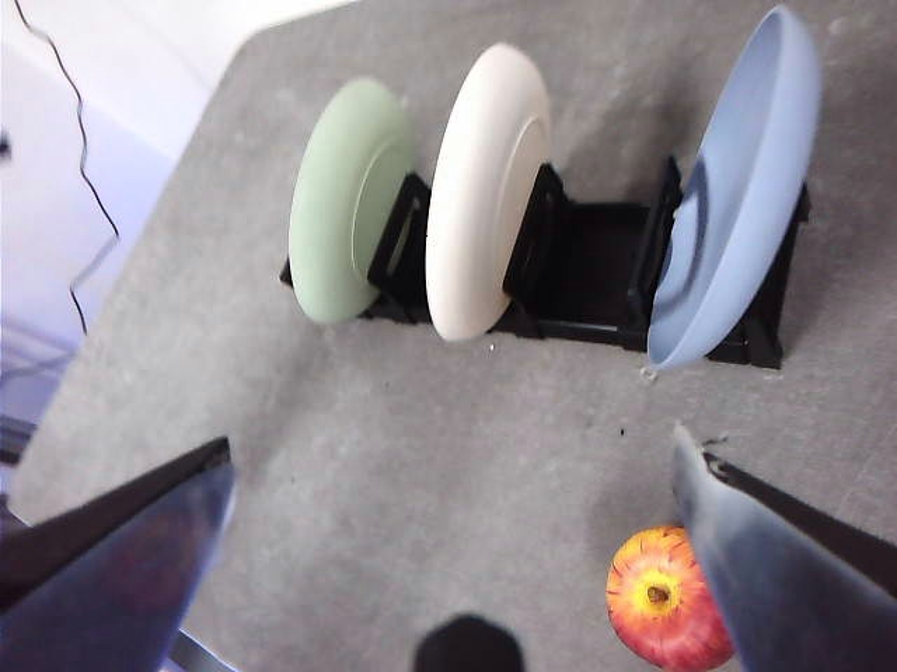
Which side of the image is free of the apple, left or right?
left
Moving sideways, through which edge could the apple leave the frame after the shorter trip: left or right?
right
